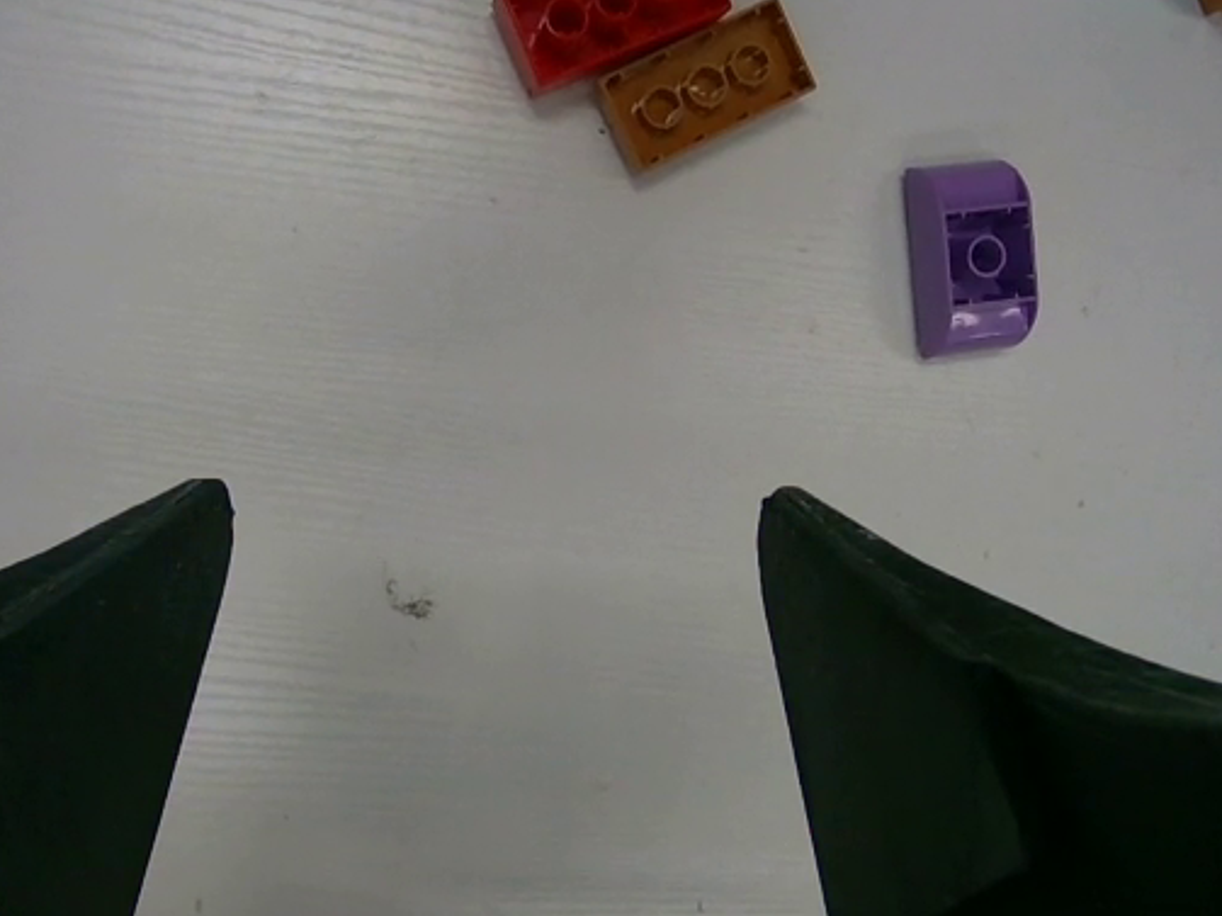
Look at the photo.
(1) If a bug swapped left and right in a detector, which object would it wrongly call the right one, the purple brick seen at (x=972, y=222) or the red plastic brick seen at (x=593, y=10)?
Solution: the red plastic brick
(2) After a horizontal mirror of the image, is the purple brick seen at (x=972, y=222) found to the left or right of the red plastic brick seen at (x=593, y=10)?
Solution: left
